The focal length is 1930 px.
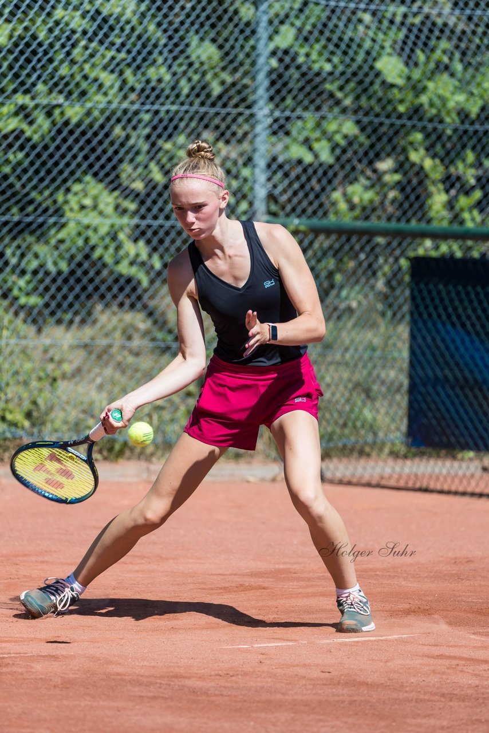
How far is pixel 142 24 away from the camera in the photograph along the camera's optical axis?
620 inches

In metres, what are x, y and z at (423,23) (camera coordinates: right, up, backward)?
(1.68, 3.23, -18.20)

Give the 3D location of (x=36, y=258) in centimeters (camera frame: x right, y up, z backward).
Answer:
(-173, 89, -1603)

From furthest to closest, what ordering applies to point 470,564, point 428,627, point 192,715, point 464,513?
point 464,513 > point 470,564 > point 428,627 > point 192,715

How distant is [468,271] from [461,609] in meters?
6.81

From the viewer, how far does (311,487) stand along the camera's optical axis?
7.50 m

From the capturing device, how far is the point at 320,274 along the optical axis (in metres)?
16.8

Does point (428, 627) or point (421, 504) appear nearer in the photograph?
point (428, 627)

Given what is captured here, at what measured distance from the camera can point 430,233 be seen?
14.8m

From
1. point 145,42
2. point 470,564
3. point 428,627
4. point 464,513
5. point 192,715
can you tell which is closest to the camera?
point 192,715

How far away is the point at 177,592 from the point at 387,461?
7770mm

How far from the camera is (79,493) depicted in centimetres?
818

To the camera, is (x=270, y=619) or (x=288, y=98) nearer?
(x=270, y=619)

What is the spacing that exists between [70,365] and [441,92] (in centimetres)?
472

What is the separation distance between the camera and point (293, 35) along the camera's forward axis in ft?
55.5

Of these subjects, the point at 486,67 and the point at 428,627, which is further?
the point at 486,67

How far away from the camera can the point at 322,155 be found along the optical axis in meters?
17.5

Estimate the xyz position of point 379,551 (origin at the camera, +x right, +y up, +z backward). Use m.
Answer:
(0.76, -1.05, -10.96)

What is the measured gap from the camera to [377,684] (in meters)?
6.25

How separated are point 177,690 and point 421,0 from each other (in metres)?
13.3

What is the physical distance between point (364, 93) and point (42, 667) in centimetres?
1228

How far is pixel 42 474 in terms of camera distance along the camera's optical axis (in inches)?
327

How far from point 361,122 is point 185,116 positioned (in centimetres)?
211
